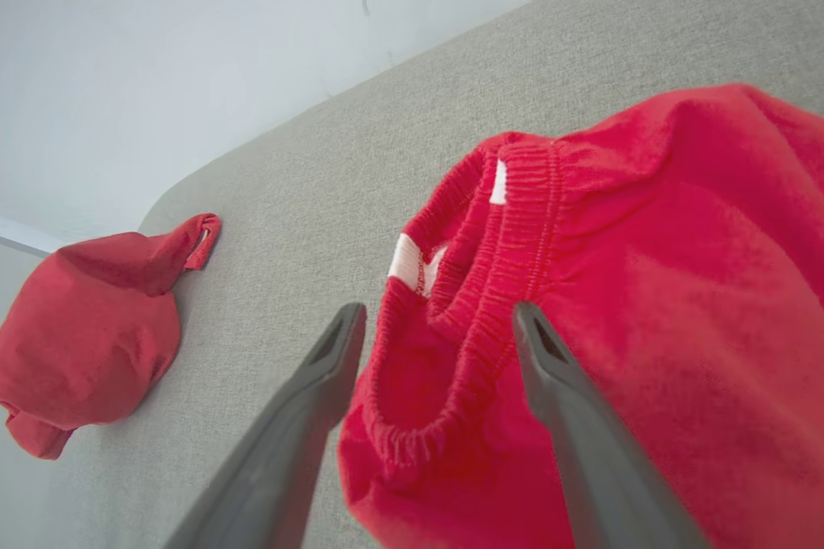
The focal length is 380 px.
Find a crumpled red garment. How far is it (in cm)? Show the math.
Location: (86, 335)
Edge pixels: (38, 264), (166, 371)
Span in the image = √((166 - 38)² + (371 - 264)²) = 167 px
True span ≈ 11.5 cm
Distance = focal length × true span / span in the image = 380 × 11.5 / 167 = 26.2 cm
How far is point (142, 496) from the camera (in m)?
0.258
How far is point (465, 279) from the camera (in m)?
0.155
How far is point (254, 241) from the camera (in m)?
0.295
